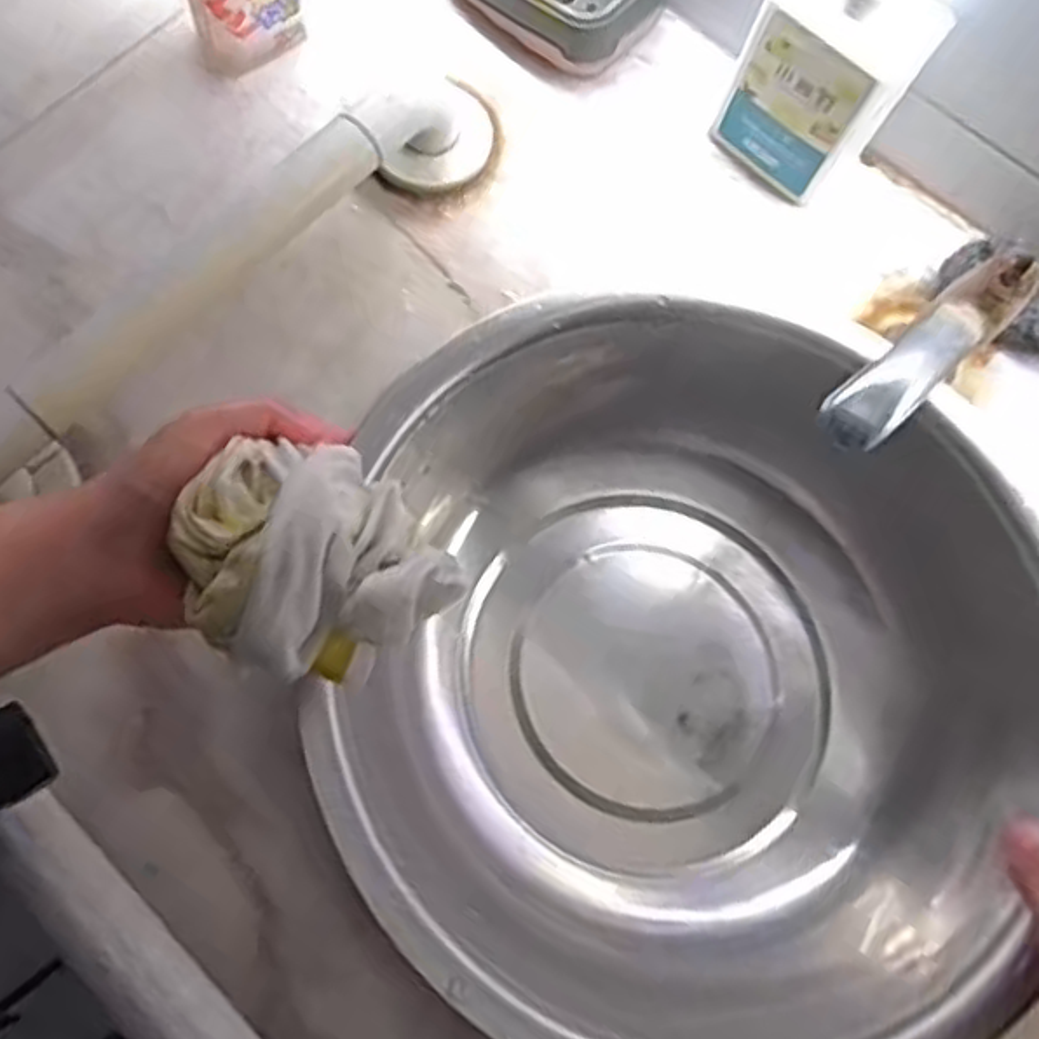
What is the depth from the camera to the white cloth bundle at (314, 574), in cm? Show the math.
Edges: (228, 441), (391, 645)
Physical size across the line of sight: about 9.7 cm
Size in pixels = sqrt((391 - 228)^2 + (645 - 441)^2) = 261 px
Focal length: about 1010 px
Distance from the camera = focal length * physical size / size in pixels = 1010 * 9.7 / 261 = 37.5 cm
